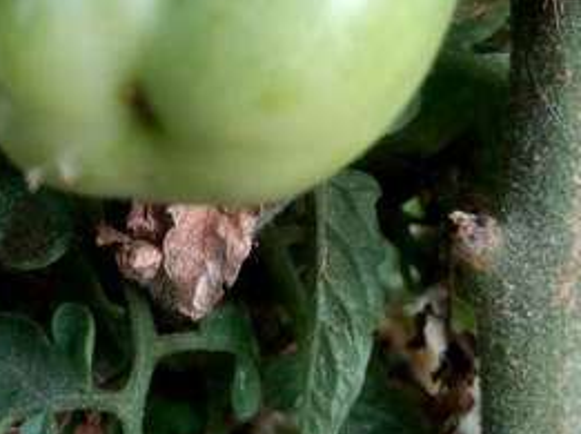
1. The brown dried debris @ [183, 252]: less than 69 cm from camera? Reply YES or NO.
YES
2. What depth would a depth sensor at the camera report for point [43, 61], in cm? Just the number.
25.6
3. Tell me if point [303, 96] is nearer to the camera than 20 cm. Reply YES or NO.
NO
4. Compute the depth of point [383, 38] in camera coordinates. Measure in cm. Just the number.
26.2
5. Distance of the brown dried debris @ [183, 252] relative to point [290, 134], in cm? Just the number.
8.9
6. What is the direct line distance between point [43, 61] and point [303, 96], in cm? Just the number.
2.9
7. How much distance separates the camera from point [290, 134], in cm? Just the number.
26.2
